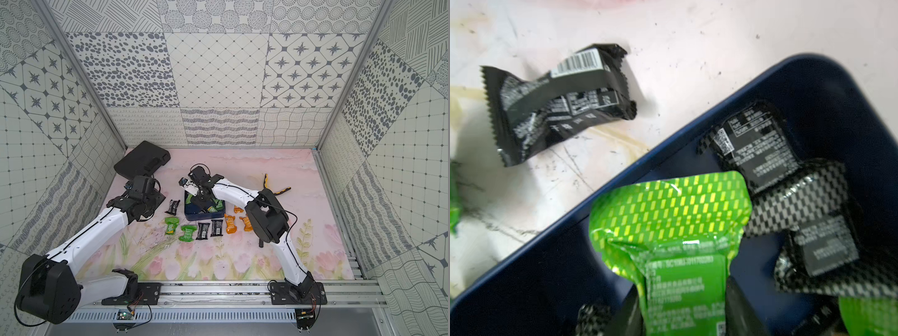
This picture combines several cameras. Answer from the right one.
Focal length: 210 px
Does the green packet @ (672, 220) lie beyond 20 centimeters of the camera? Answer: nope
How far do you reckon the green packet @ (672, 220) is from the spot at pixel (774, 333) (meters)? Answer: about 0.110 meters
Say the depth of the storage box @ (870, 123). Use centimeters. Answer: about 8.1 centimeters
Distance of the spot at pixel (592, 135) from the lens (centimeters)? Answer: about 14.0 centimeters
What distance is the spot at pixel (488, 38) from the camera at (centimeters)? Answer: about 14.5 centimeters
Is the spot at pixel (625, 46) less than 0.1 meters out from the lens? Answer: nope
